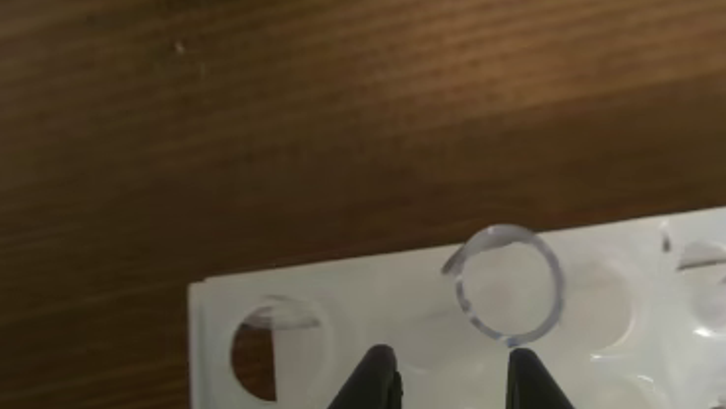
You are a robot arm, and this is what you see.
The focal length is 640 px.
[INFO] the surface at (30, 179) range from camera: 23 centimetres
[INFO] the rack @ (624, 347) range from camera: 12 centimetres
[INFO] the surface at (16, 380) range from camera: 21 centimetres
[INFO] the surface at (158, 270) range from camera: 22 centimetres
[INFO] the surface at (427, 105) range from camera: 23 centimetres
[INFO] the surface at (685, 295) range from camera: 12 centimetres
[INFO] depth of the surface at (50, 203): 22 centimetres
[INFO] Euclidean the surface at (50, 203)–the rack @ (624, 347): 19 centimetres
